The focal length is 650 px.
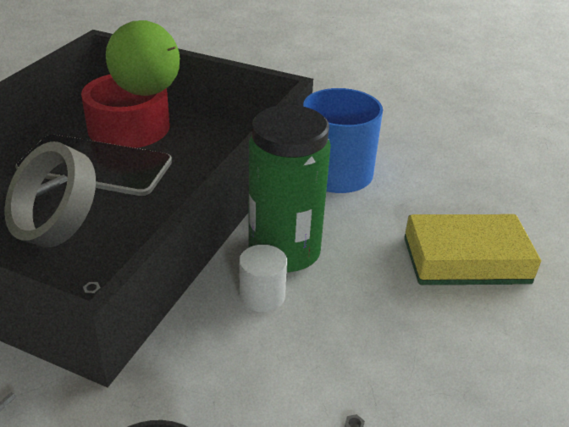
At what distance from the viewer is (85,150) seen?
708 mm

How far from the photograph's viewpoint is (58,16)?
3.400 ft

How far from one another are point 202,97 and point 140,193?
184 mm

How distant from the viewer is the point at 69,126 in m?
0.763

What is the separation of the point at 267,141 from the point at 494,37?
664mm

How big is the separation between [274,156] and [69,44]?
40.0 centimetres

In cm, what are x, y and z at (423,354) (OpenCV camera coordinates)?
(11.0, 11.1, 51.4)

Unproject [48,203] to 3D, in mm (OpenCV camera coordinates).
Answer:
(-237, -10, 644)

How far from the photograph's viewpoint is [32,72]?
0.718 m

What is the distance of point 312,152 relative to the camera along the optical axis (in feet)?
1.662

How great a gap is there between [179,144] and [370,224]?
0.245 metres

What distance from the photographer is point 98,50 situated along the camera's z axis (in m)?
0.812

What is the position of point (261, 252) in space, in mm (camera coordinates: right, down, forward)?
(-19, 33, 540)

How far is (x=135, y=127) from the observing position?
2.345ft

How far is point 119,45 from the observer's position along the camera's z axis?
0.680 meters

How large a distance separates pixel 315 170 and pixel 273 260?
0.269 ft

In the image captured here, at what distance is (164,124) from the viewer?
2.449 ft
